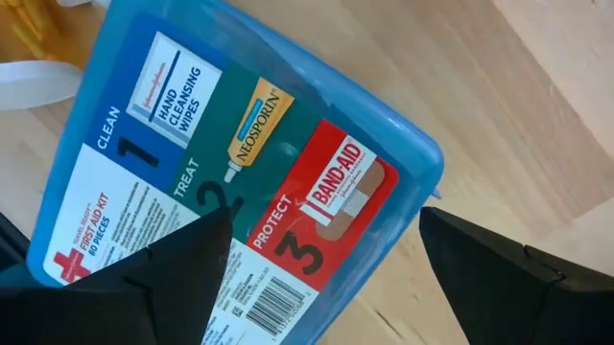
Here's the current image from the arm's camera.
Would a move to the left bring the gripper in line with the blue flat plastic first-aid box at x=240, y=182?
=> Yes
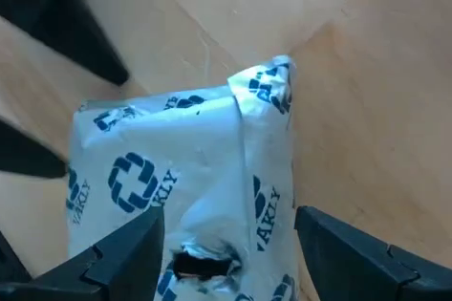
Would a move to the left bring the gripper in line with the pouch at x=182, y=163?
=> Yes
